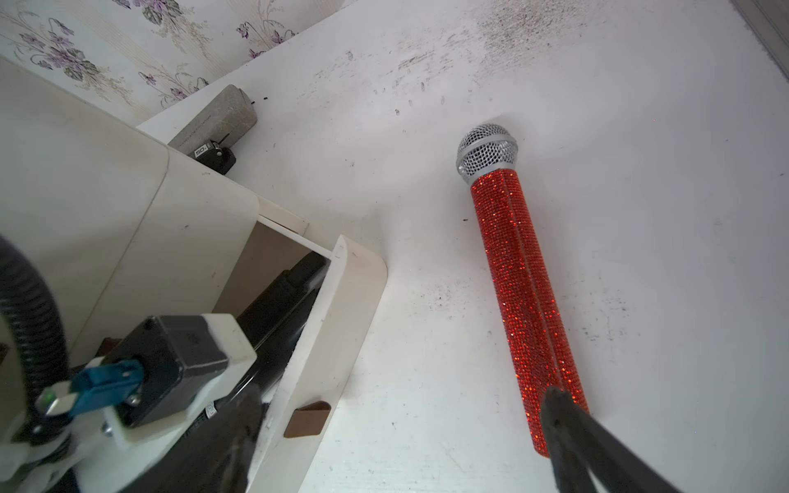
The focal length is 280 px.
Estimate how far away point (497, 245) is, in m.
0.212
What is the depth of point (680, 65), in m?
0.230
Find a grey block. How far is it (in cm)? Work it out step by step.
Position in the image: (228, 117)
Opposite edges: (195, 149), (248, 97)
Size in pixels = √((248 - 195)² + (149 - 97)²) = 74 px
True size ≈ 10.5 cm
Depth = focal length · true size / size in pixels = 280 · 10.5 / 74 = 39.7 cm
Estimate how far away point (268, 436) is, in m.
0.195
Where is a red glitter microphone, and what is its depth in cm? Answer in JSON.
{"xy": [543, 362], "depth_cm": 18.1}
